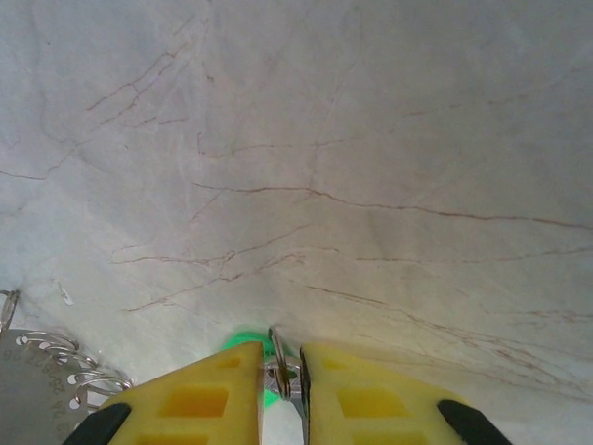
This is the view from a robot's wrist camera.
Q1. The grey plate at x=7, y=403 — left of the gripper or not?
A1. yes

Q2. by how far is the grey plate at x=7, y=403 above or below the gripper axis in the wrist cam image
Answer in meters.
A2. down 0.05

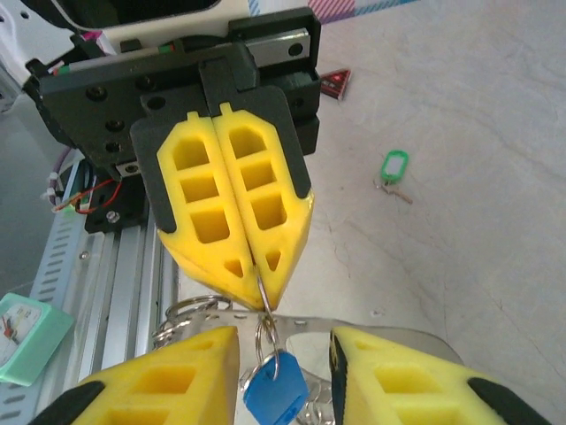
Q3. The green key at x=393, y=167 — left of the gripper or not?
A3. no

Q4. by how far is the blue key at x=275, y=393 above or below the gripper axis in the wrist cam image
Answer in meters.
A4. down 0.02

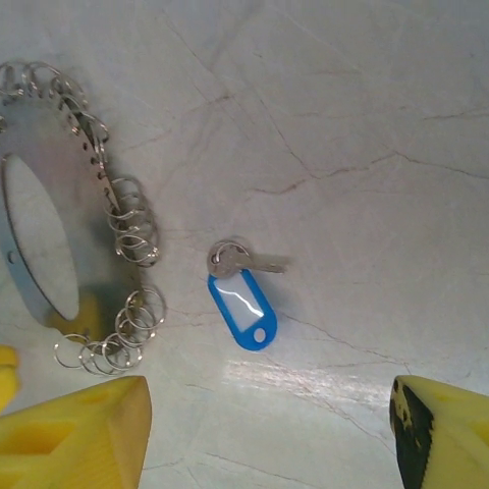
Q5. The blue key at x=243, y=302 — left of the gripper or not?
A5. yes

